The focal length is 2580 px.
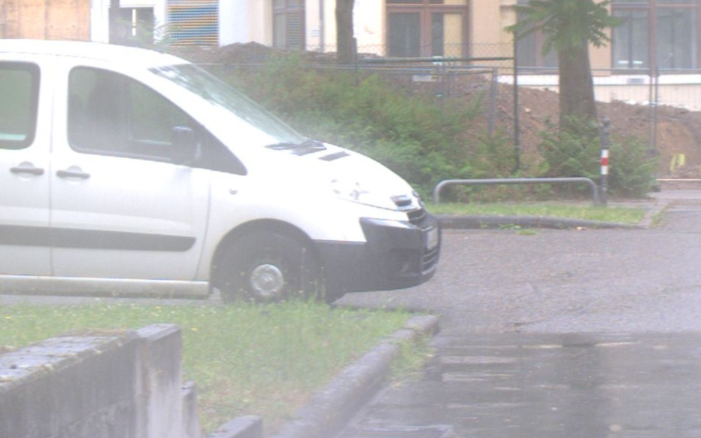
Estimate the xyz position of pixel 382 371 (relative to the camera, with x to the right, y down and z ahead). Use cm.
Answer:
(17, 80, 1368)

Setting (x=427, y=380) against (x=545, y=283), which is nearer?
(x=427, y=380)

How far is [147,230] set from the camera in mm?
16905

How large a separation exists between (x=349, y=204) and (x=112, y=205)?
5.19 feet

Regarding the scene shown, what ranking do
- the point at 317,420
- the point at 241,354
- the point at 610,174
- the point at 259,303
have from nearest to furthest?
the point at 317,420 → the point at 241,354 → the point at 259,303 → the point at 610,174

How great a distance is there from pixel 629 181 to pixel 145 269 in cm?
1482

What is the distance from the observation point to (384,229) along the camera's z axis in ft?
55.0

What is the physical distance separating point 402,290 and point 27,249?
8.23 feet

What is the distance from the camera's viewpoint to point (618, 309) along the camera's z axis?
17.9 metres

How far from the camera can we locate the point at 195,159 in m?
16.8

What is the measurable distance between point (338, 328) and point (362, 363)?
1.44m

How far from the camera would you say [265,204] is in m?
16.7

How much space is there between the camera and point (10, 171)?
17.1 meters

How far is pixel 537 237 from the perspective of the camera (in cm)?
2492

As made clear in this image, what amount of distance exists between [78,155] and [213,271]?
1181 millimetres

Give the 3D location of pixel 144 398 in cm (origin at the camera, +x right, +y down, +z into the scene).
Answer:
(-63, 55, 787)

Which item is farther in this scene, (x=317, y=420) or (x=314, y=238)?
(x=314, y=238)

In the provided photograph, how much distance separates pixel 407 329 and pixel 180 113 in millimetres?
2577

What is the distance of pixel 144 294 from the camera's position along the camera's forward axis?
1699 centimetres

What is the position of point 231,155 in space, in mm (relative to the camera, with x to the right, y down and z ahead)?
(-779, -415, 16874)

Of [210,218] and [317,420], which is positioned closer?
[317,420]

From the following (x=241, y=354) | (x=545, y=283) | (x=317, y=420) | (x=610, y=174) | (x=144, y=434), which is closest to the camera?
(x=144, y=434)

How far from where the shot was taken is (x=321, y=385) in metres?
12.6
